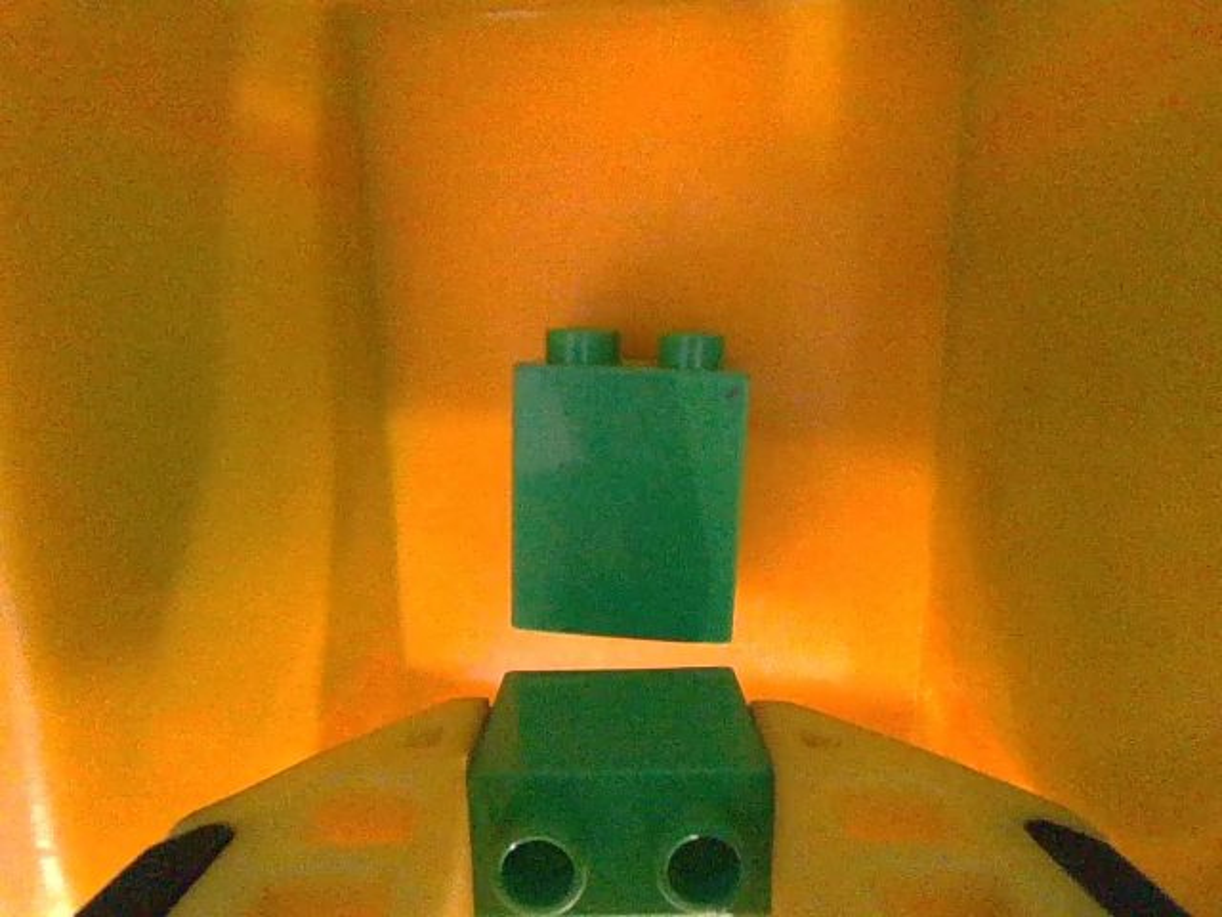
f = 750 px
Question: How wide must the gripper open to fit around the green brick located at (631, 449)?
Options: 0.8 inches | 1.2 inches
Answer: 1.2 inches

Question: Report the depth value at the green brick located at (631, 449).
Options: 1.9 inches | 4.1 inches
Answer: 4.1 inches

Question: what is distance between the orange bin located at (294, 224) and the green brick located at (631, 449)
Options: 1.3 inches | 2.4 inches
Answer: 2.4 inches

